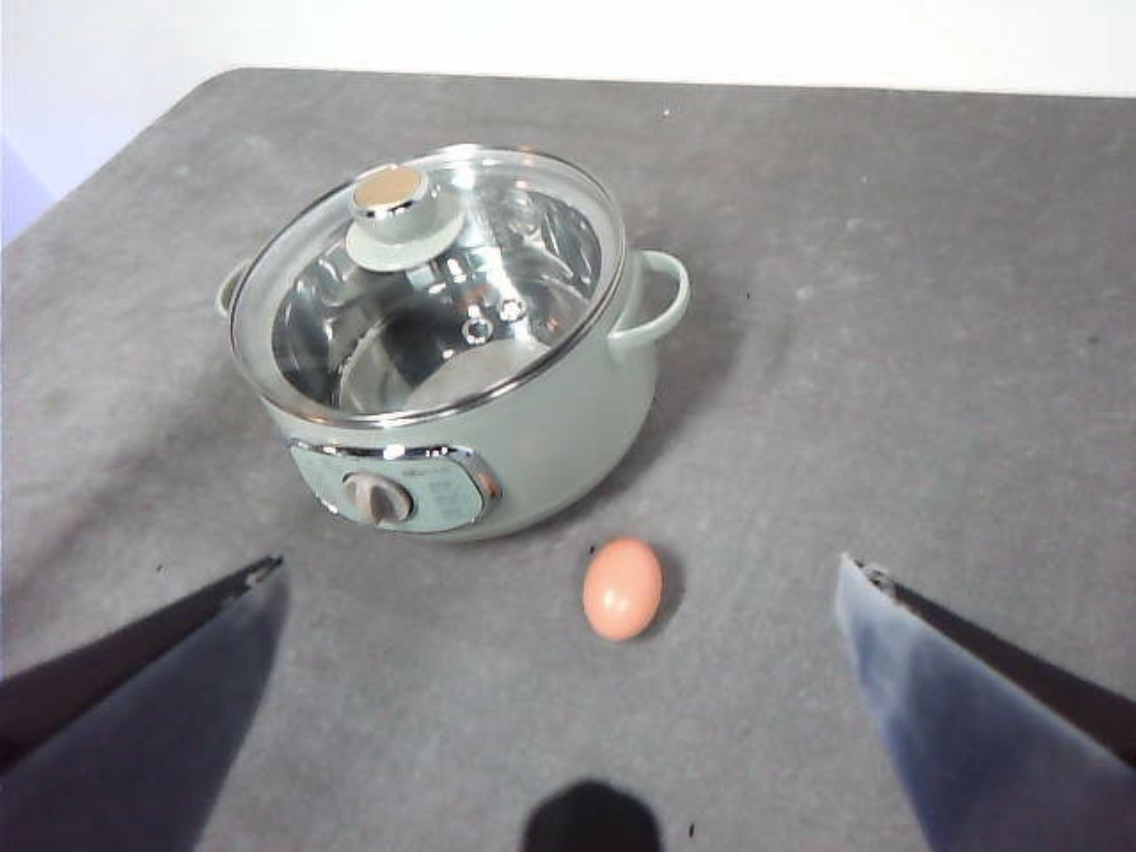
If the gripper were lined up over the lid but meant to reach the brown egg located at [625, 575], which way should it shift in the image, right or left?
right
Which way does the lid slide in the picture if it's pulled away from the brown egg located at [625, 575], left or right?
left
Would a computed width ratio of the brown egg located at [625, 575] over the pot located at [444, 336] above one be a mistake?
yes
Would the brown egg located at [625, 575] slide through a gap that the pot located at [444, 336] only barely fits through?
yes
